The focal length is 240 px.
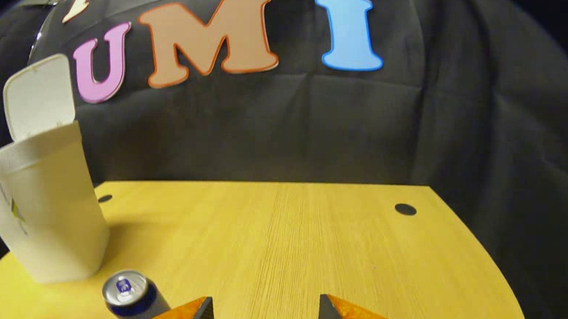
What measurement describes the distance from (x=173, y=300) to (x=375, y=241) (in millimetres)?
343

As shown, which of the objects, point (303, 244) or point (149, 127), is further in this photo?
point (149, 127)

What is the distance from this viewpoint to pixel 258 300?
0.816 ft

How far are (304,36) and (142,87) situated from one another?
18.59 inches

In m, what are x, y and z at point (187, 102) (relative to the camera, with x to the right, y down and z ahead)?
(-0.257, -0.195, 0.622)

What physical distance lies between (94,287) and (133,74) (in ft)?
2.139

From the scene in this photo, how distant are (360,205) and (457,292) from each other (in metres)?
0.309

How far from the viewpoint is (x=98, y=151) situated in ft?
2.210

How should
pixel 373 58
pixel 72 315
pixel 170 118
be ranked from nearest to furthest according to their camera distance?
pixel 72 315, pixel 373 58, pixel 170 118

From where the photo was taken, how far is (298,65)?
0.584 metres

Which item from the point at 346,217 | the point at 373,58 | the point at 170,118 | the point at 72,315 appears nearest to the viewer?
the point at 72,315

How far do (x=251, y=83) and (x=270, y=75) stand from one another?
5.4 centimetres

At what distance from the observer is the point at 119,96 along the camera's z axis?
61.1 cm

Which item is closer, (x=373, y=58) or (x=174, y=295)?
(x=174, y=295)

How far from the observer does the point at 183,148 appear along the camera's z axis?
0.671m

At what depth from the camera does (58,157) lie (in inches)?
8.82

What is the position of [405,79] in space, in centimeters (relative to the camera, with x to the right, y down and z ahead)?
(32.6, -26.8, 56.9)

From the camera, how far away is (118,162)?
69.2 centimetres

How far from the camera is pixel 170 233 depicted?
0.395m

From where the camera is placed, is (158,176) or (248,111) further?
(158,176)

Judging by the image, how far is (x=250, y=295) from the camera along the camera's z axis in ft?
0.841

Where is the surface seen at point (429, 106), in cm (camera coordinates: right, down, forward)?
(40.4, -19.7, 58.4)

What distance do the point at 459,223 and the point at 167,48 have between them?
0.887 m
